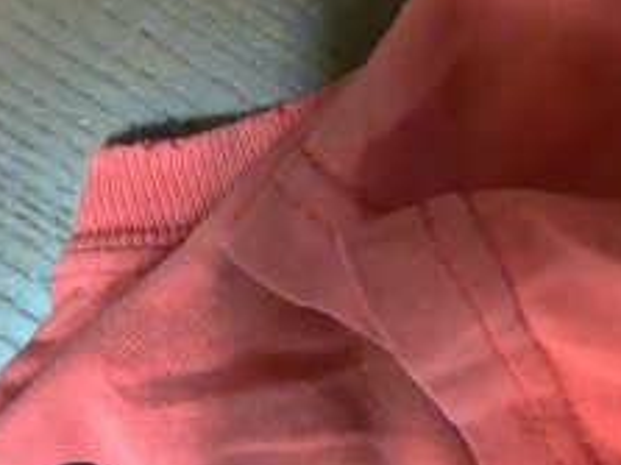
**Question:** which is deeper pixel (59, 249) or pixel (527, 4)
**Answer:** Pixel (59, 249).

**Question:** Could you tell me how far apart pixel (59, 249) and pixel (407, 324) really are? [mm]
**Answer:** 62mm.

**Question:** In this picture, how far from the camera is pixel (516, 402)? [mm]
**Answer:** 148mm.

